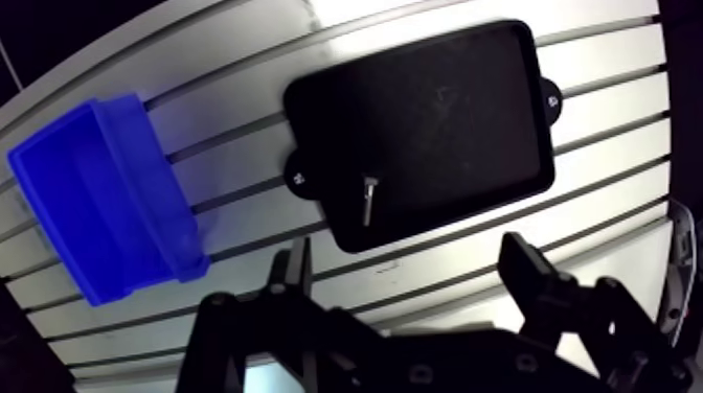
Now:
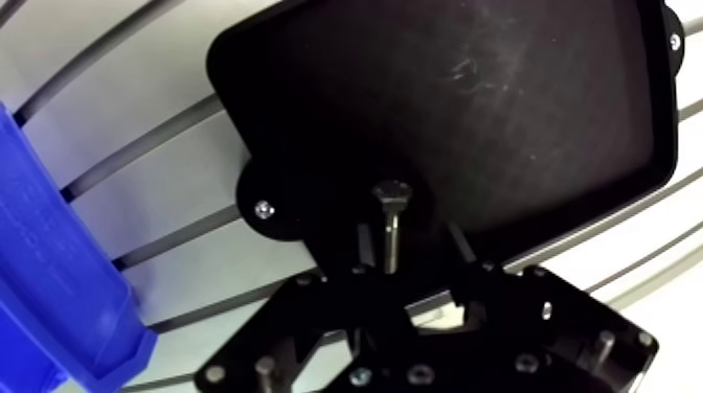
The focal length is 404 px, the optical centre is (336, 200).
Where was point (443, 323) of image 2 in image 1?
[398, 272]
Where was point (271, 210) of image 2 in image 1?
[303, 179]
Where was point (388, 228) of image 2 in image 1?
[366, 196]
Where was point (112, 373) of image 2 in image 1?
[187, 271]
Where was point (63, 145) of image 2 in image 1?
[176, 128]
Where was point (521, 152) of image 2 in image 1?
[447, 161]
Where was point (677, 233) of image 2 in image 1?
[571, 230]
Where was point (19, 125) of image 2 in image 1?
[146, 110]
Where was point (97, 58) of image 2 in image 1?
[210, 80]
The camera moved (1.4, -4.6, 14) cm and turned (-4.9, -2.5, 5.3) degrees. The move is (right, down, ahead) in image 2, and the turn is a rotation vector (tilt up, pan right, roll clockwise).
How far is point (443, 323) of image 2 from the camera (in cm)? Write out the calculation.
In image 1: (398, 272)
Lens distortion: too large to triangulate
Depth: about 22.9 cm
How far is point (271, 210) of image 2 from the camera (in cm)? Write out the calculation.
In image 1: (303, 179)
Lens distortion: small
With the camera's turn undone = (303, 179) rotated by (4.9, 2.5, -5.3) degrees = (317, 147)
Disparity in y = 147 - 210 = -63 px
Pixels from centre = 147 - 200 = -53 px
Depth = (focal length * move down - pixels from centre * move ahead) / disparity = (404 * (-4.6) - (-53) * 14) / (-63) = (-1858.4 - (-742)) / (-63) = -1116.4 / (-63) = 17.7 cm
